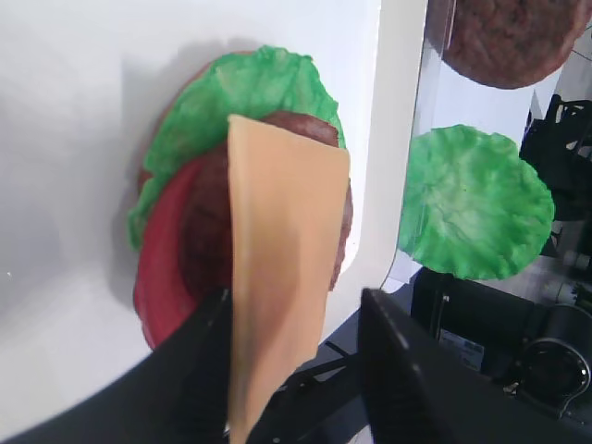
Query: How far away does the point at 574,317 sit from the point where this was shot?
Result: I'd estimate 47.0 cm.
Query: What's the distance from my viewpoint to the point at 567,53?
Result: The point at 567,53 sits about 25.8 cm away.
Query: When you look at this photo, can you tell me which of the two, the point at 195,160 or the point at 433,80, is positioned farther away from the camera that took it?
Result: It would be the point at 433,80.
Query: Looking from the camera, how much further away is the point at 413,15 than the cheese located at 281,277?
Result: Roughly 11.5 cm.
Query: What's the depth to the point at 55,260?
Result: Its depth is about 14.4 cm.
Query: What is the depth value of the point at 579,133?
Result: Around 257.0 cm.
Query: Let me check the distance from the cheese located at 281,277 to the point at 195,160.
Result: It comes to 4.5 cm.
